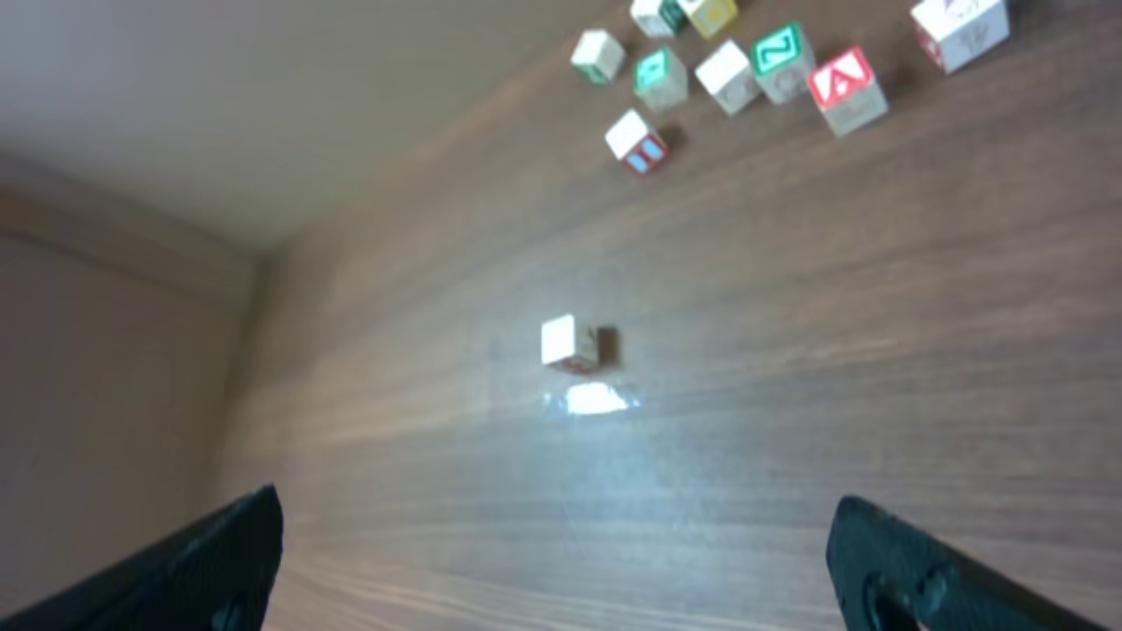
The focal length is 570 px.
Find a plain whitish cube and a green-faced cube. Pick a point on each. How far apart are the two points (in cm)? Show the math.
Plain whitish cube: at (723, 72), depth ≈ 38.3 cm
Green-faced cube: at (781, 51), depth ≈ 35.5 cm
Difference in the image plane ≈ 2.8 cm
Depth difference = 38.3 - 35.5 = 2.8 cm
Straight-line distance = √(difference in the image plane² + depth difference²) = √(2.8² + 2.8²) = 4.0 cm
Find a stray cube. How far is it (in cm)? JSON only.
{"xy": [979, 27], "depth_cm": 28.6}
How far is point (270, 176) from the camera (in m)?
0.817
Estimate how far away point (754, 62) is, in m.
0.366
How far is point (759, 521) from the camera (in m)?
0.301
